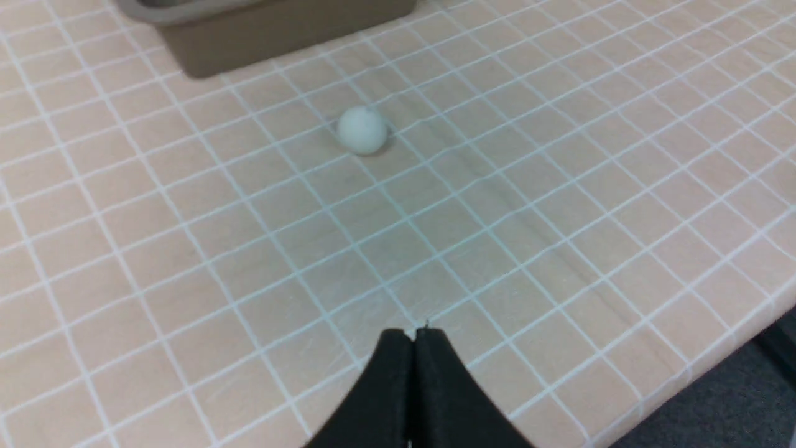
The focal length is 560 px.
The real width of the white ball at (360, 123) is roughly 3.9 centimeters.
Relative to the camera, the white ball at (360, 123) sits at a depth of 42.7 centimeters.
